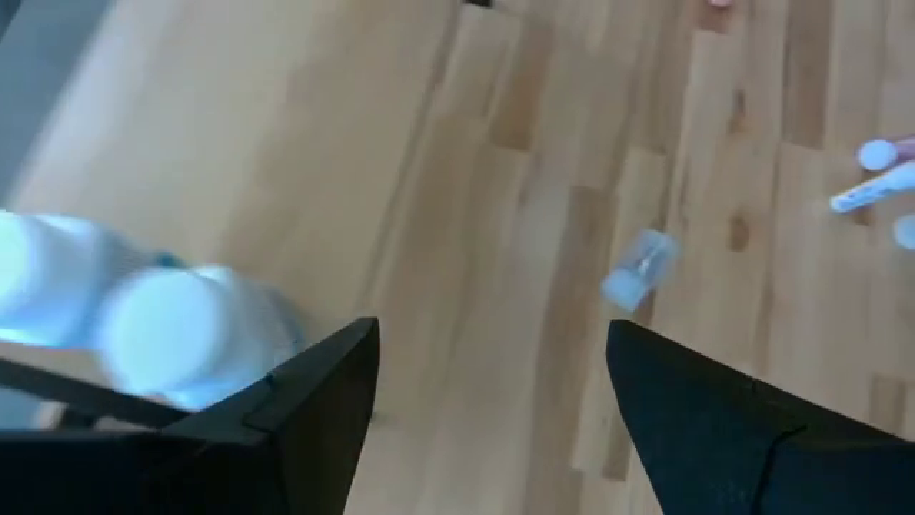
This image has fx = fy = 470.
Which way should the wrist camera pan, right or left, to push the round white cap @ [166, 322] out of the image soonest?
right
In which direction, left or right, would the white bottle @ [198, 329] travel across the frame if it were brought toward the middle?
right
